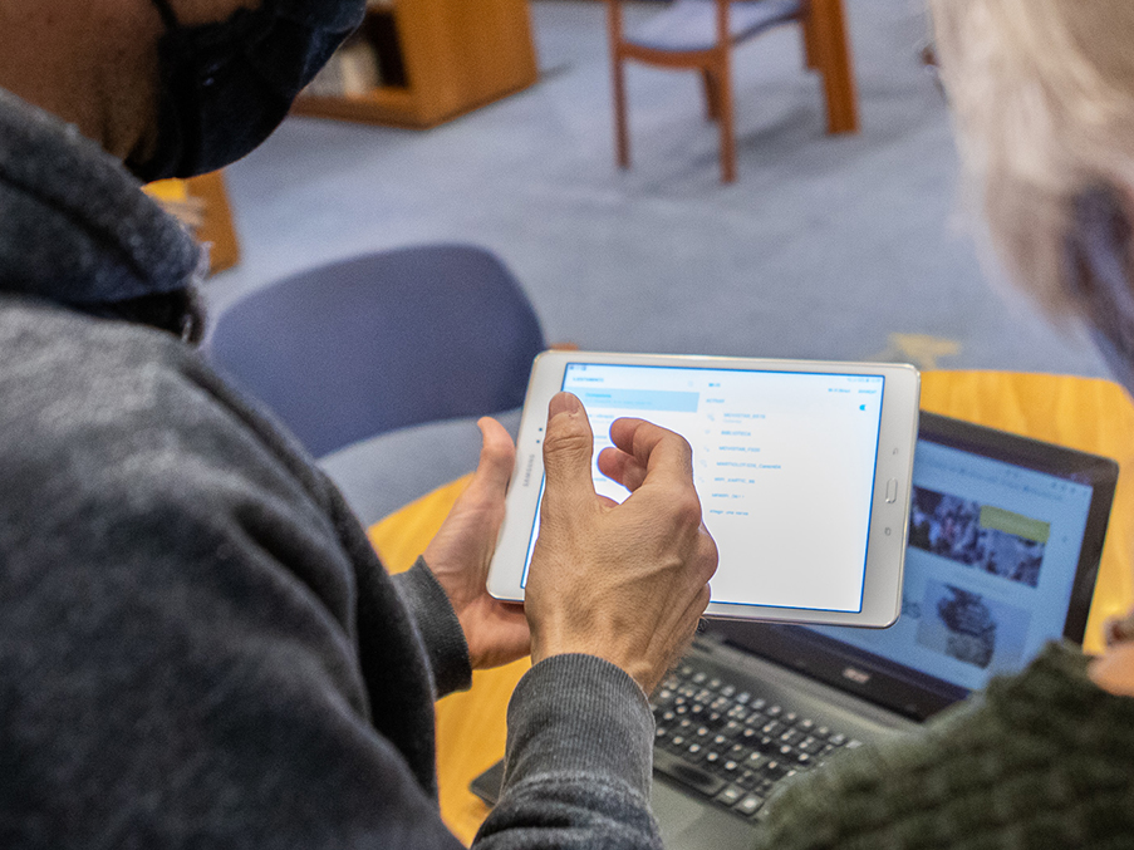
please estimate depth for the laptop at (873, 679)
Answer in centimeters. About 94.9 cm
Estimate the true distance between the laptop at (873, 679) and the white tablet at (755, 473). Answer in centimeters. About 13.9 cm
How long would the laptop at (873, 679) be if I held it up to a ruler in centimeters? About 30.7 cm
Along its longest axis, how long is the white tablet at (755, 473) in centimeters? About 20.6 cm
